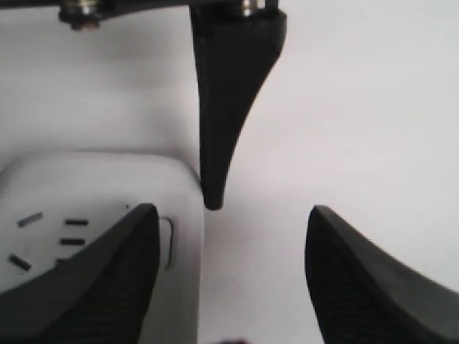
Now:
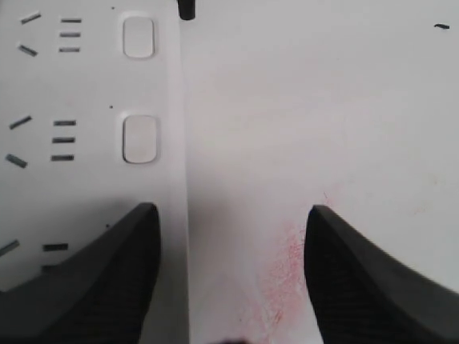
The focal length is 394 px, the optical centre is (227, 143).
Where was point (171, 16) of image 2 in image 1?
[193, 215]
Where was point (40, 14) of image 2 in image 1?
[42, 214]
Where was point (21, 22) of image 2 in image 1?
[18, 225]
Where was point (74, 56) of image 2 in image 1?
hidden
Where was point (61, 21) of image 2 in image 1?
[64, 225]
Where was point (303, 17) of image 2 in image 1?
[347, 189]
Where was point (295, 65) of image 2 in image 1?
hidden
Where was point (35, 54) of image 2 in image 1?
[28, 271]
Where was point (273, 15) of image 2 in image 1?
[311, 187]
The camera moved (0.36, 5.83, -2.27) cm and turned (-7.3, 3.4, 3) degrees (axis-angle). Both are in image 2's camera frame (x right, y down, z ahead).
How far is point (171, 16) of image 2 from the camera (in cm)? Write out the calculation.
In image 1: (193, 215)
Lens distortion: small
With the camera's turn undone = (193, 215) rotated by (7.3, -3.4, -3) degrees = (172, 167)
Disparity in y = 167 - 16 = 151 px
Pixels from centre = 167 - 143 = 24 px
Depth = (focal length · move down - pixels from centre · move ahead) / disparity = (394 · 5.83 - 24 · (-2.27)) / 151 = (2297.02 - (-54.48)) / 151 = 2351.5 / 151 = 15.6 cm
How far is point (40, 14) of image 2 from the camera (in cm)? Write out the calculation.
In image 1: (42, 214)
Lens distortion: small
With the camera's turn undone = (42, 214) rotated by (7.3, -3.4, -3) degrees = (19, 175)
Disparity in y = 175 - 14 = 161 px
Pixels from centre = 175 - 143 = 32 px
Depth = (focal length · move down - pixels from centre · move ahead) / disparity = (394 · 5.83 - 32 · (-2.27)) / 161 = (2297.02 - (-72.64)) / 161 = 2369.66 / 161 = 14.7 cm
